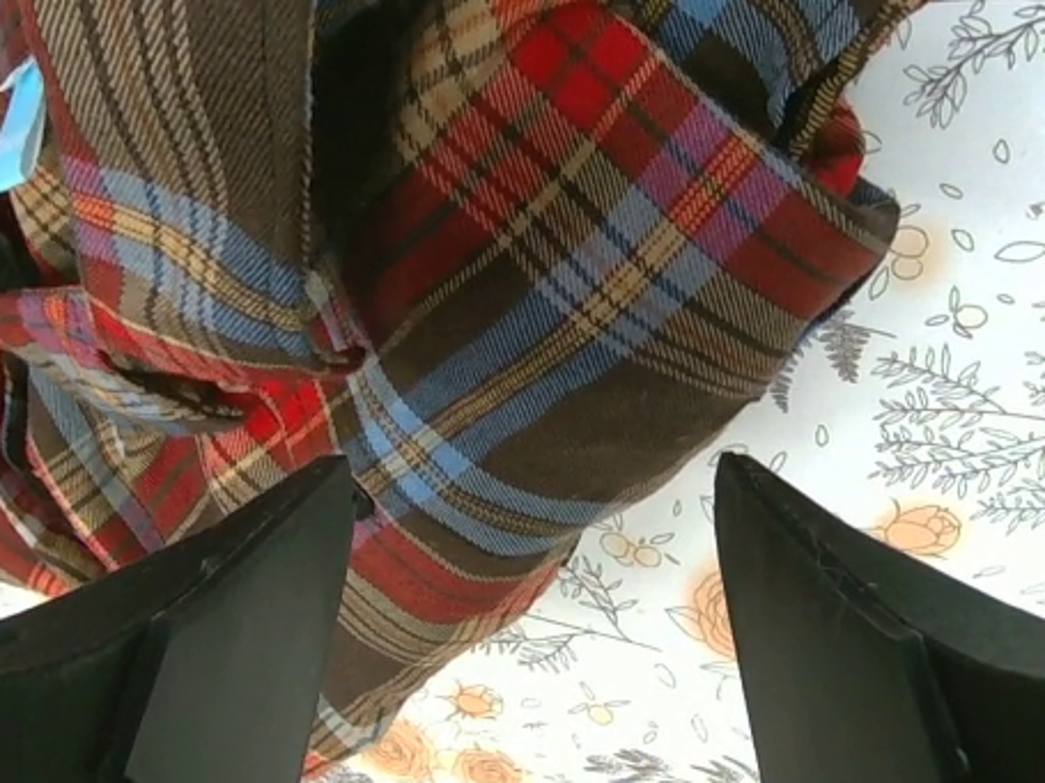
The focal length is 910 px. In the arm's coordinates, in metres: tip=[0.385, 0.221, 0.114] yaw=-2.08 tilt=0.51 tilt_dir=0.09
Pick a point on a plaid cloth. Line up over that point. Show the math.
Plaid cloth: pixel (494, 258)
Going straight down, the gripper lands at: (567, 415)
Gap right in the image ≈ -0.013 m
Gap up in the image ≈ 0.029 m
Image right, in the arm's axes = (cos(yaw), sin(yaw)) = (cos(-2.08), sin(-2.08)) = (-0.487, -0.873)
Image up, in the arm's axes = (-sin(yaw), cos(yaw)) = (0.873, -0.487)
Move = gap right × image right + gap up × image up = -0.013 × (-0.487, -0.873) + 0.029 × (0.873, -0.487) = (0.032, -0.003) m
New position = tip + move = (0.385, 0.221) + (0.032, -0.003) = (0.417, 0.218) m
Length of the move = √(0.032² + (-0.003)²) = 0.032 m
Lined up before the move (within 0.02 m)? 0.032 ≥ 0.02, so no
